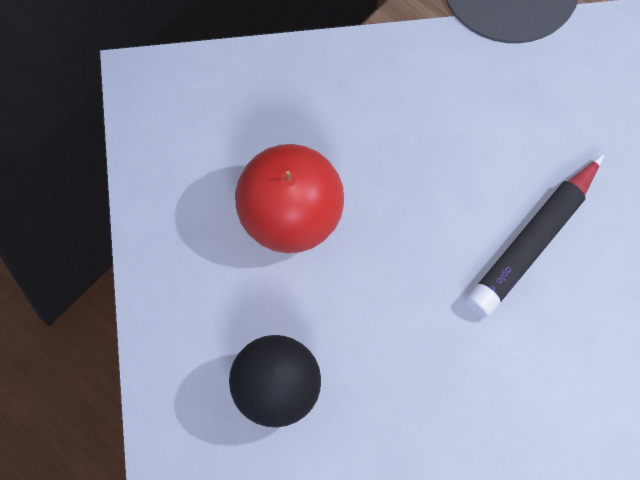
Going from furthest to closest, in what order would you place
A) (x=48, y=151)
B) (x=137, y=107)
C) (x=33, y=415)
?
(x=33, y=415)
(x=48, y=151)
(x=137, y=107)

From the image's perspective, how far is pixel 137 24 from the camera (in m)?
1.418

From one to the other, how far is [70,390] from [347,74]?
36.32 inches

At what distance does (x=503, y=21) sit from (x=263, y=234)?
0.242 meters

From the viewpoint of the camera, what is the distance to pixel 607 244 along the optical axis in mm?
921

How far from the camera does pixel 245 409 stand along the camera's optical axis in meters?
0.843

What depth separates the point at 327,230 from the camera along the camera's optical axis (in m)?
0.883

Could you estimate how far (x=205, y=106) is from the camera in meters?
0.956

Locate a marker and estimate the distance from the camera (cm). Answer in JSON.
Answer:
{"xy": [531, 242], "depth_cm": 90.1}

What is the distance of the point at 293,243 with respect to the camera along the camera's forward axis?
2.881ft

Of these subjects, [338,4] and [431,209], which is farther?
[338,4]

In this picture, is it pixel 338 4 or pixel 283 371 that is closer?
pixel 283 371

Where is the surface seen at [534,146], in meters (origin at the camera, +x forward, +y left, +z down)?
(0.946, -0.145, -0.063)

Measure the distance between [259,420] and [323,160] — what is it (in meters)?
0.169

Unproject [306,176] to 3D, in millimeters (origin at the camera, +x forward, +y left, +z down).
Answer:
(869, 8, -39)

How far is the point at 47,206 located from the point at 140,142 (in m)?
0.625

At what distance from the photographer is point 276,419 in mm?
841

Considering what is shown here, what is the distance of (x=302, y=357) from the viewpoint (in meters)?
0.843
